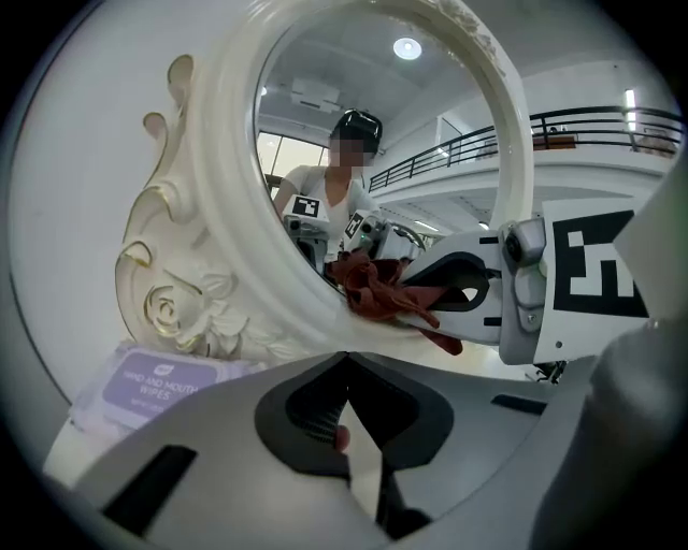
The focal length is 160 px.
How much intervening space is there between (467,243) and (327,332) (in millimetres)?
152

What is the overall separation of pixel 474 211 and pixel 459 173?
1.429 metres

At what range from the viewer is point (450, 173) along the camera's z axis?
2.378m

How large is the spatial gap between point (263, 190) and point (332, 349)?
16.5cm

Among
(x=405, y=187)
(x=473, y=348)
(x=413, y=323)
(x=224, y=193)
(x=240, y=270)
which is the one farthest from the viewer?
(x=405, y=187)

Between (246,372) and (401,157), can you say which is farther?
(401,157)

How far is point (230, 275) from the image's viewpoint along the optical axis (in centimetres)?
11.4

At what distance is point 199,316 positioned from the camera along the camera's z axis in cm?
11.0

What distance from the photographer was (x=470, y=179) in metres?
2.071

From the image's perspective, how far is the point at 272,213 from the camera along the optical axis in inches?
4.85

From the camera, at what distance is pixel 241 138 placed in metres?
0.086

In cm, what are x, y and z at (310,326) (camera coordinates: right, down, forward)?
(-3.4, 5.0, 14.8)

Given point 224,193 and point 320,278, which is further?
point 320,278

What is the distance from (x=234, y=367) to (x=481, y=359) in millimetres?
504

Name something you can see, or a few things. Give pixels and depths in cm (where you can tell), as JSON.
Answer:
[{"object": "cloth", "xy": [375, 291], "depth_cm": 13.0}, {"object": "pack", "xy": [159, 384]}]

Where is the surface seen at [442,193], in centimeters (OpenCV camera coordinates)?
(188.2, -155.4, 271.2)

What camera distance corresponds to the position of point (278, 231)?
12.5 centimetres

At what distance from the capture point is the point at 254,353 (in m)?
0.142
